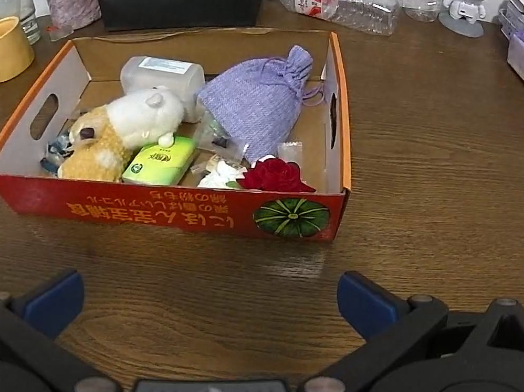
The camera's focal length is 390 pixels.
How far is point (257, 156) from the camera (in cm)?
36.8
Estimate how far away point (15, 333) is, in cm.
6.9
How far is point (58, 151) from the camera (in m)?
0.405
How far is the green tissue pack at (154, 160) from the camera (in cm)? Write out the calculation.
Actual span ≈ 5.7 cm
Endpoints: (132, 160), (192, 160)
Apparent span = 192 − 132 = 60 px
Distance from the camera = focal length × actual span / apparent span = 390 × 5.7 / 60 = 37.0 cm
